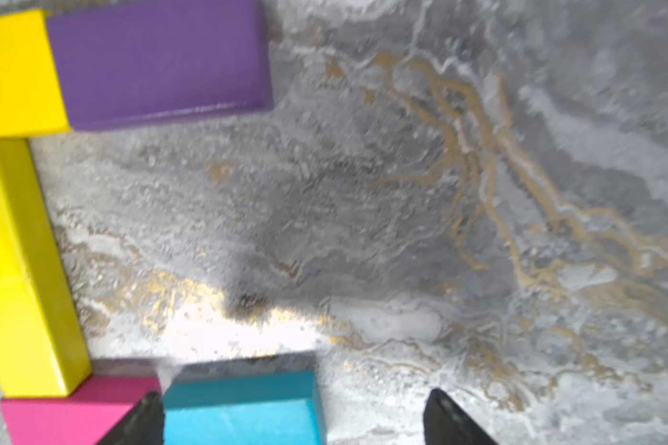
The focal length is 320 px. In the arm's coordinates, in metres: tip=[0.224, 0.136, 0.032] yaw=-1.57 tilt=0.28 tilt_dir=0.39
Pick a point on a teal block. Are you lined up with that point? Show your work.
Teal block: pixel (244, 428)
Where the gripper would land: (307, 353)
Offset right in the picture ≈ -0.021 m
Offset up in the picture ≈ -0.018 m
Picture right, in the arm's axes = (cos(yaw), sin(yaw)) = (cos(-1.57), sin(-1.57)) = (0.001, -1.000)
Picture up, in the arm's axes = (-sin(yaw), cos(yaw)) = (1.000, 0.001)
Move = offset right · picture right + offset up · picture up = -0.021 · (0.001, -1.000) + (-0.018) · (1.000, 0.001) = (-0.018, 0.021) m
Target = tip + move = (0.224, 0.136) + (-0.018, 0.021) = (0.206, 0.157) m
Length of the move = √((-0.018)² + 0.021²) = 0.028 m
Lined up (within 0.02 m)? 0.028 ≥ 0.02, so no
